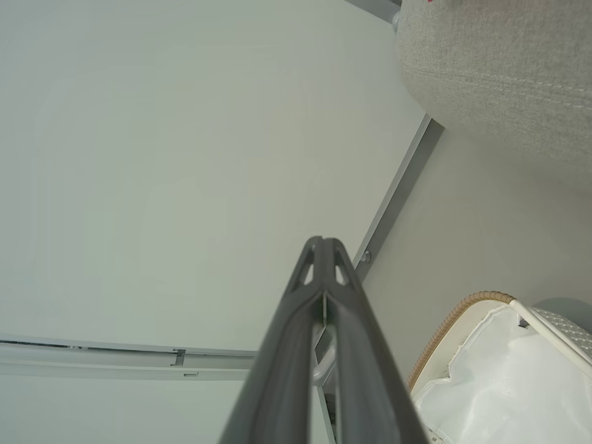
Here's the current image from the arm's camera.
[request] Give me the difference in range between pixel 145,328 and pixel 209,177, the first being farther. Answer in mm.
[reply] 186 millimetres
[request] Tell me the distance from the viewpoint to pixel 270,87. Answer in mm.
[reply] 584 millimetres
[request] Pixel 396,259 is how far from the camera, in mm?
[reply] 781 millimetres
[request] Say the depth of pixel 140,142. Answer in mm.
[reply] 590 millimetres
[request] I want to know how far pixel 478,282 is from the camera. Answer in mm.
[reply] 537 millimetres
